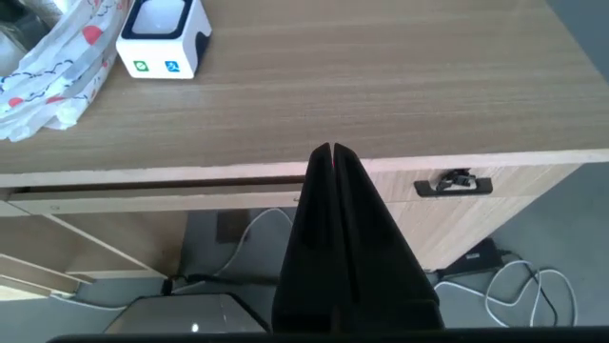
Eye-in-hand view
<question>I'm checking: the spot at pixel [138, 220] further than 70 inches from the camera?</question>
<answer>no</answer>
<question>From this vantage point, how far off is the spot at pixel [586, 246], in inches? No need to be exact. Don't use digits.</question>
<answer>forty-two inches</answer>
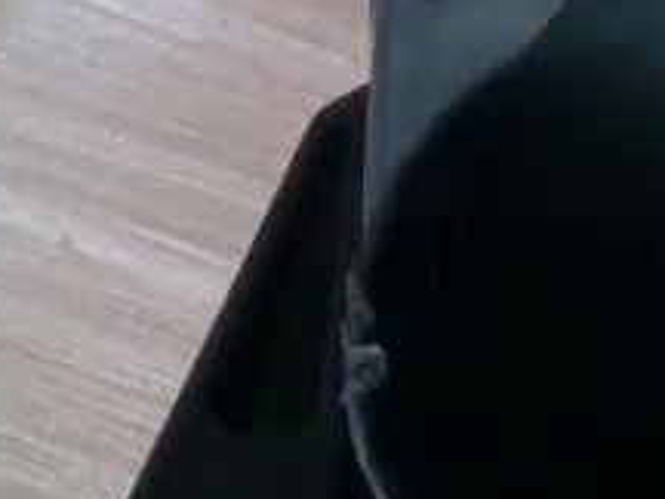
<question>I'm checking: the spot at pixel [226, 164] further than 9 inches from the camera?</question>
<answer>yes</answer>
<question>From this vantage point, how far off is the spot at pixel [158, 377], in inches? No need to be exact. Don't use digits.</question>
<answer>twelve inches</answer>
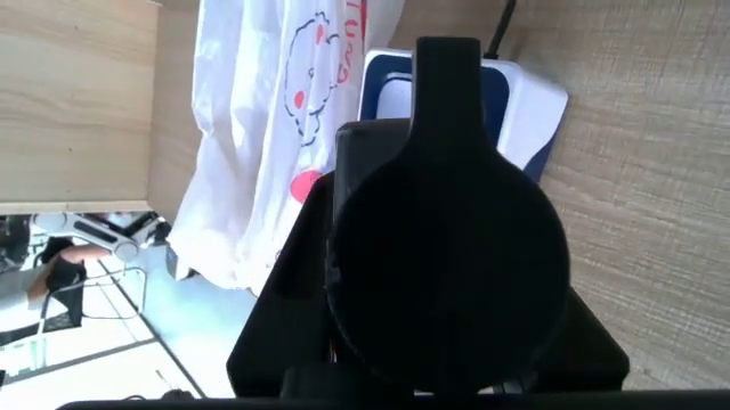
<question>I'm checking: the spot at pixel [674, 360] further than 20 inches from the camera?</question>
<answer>no</answer>
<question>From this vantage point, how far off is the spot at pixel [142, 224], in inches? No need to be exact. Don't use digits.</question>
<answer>seventy inches</answer>
